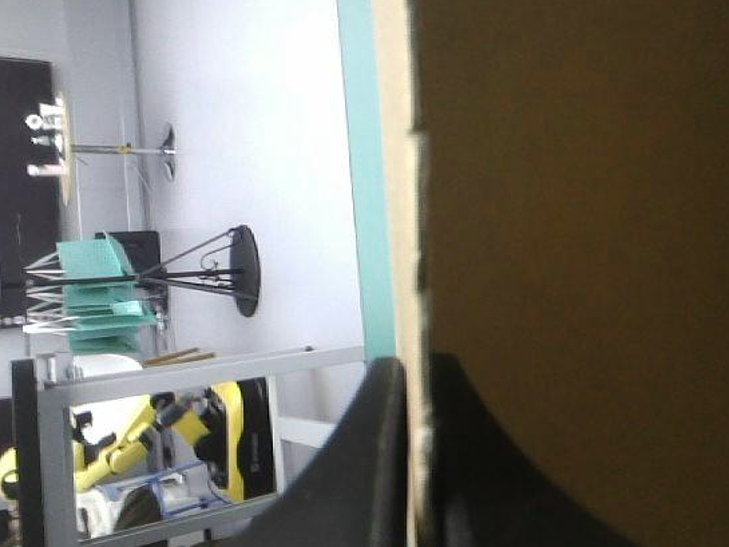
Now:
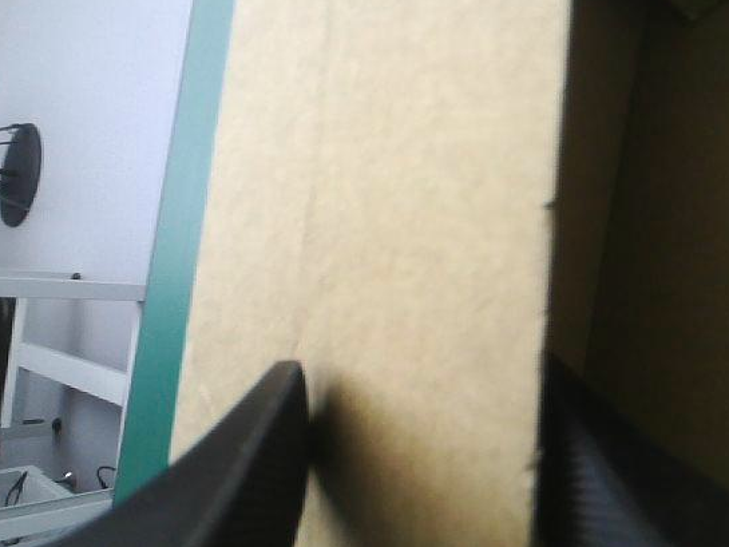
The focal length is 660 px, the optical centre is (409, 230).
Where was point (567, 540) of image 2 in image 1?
on the gripper
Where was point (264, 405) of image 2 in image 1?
on the gripper
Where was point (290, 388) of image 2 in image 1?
on the gripper
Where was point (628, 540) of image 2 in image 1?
on the gripper
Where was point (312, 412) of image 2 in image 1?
on the gripper
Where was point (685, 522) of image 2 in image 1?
on the gripper
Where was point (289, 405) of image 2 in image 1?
on the gripper
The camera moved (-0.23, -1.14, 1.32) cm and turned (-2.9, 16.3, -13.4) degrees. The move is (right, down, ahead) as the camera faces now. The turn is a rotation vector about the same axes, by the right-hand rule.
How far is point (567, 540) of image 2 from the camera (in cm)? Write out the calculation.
Same point in image 1: it moves with the camera, so can't triangulate
Estimated depth ≈ 9.1 cm
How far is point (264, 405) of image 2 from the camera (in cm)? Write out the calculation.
Same point in image 1: it moves with the camera, so can't triangulate
Estimated depth ≈ 9.6 cm
